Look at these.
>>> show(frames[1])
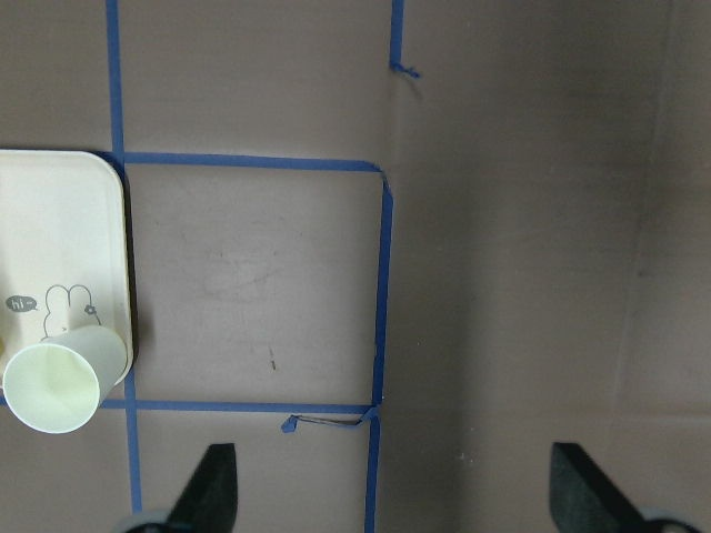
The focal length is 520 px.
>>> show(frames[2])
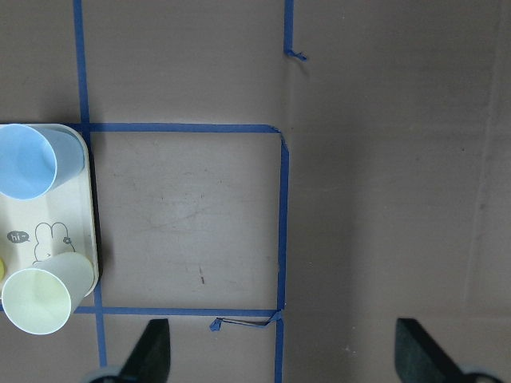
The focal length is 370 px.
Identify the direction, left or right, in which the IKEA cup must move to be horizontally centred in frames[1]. right
